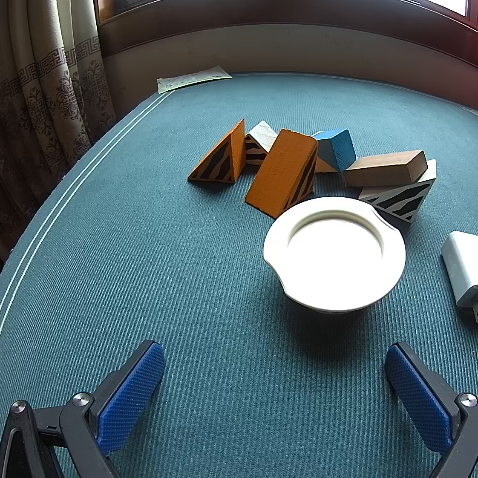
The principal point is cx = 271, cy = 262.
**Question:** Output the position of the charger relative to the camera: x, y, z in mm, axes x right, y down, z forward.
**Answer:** (110, 6, 113)

